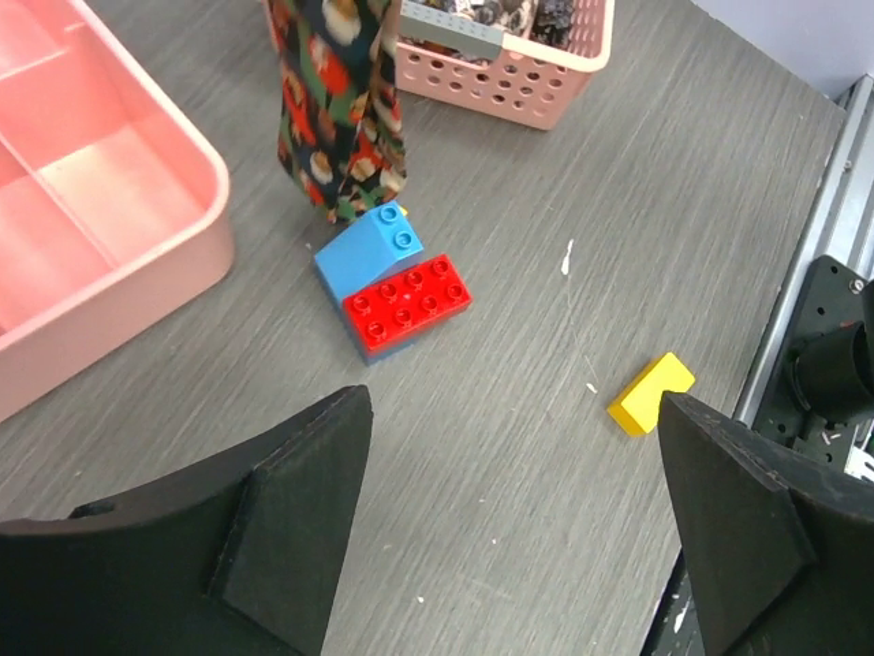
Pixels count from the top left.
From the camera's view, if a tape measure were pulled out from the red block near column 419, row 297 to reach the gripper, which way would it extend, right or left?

right

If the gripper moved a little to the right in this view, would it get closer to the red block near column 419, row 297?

no

